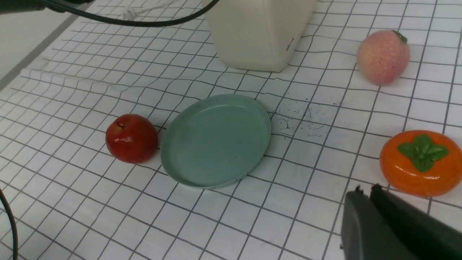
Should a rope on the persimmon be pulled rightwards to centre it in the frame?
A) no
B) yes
A) no
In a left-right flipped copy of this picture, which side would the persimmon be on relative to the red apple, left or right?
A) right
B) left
B) left
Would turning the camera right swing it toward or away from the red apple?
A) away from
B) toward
A) away from
